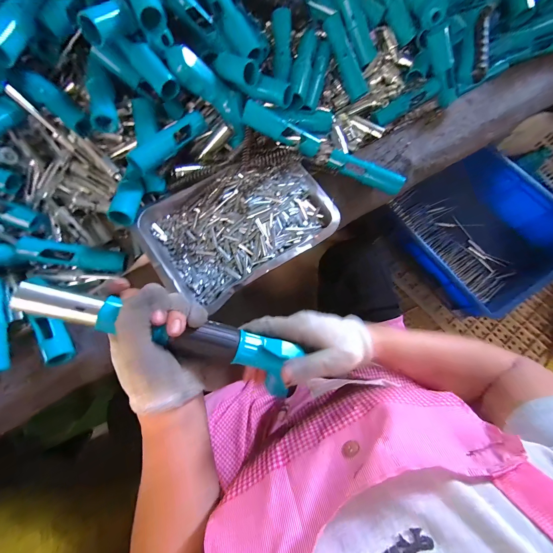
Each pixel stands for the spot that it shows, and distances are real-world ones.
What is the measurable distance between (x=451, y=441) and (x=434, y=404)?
0.05m

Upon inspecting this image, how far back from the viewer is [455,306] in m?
0.69

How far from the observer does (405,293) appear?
725 mm

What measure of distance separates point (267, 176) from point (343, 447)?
1.116 feet

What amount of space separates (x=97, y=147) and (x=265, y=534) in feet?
1.60

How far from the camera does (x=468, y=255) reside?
0.71 metres

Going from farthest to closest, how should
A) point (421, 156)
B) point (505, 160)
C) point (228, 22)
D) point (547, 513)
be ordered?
1. point (505, 160)
2. point (421, 156)
3. point (228, 22)
4. point (547, 513)

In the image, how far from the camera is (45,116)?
0.34m

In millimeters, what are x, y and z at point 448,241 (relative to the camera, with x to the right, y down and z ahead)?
(490, -99, 723)

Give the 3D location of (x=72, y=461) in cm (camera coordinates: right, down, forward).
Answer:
(-44.9, 40.8, 55.9)

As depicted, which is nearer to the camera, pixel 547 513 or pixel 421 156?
pixel 547 513

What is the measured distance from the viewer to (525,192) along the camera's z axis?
606 mm

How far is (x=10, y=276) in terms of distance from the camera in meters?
0.35

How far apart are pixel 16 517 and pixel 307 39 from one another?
37.53 inches

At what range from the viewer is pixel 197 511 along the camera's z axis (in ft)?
0.81

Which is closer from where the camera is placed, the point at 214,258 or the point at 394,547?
the point at 394,547

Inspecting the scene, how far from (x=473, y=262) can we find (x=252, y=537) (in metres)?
0.79

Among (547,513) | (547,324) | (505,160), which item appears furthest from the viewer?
(547,324)

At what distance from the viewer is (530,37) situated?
18.48 inches

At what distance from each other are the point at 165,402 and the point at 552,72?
2.909 feet

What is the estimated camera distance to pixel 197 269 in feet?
1.15

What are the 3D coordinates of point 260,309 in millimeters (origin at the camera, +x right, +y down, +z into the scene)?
(-57, 119, 913)
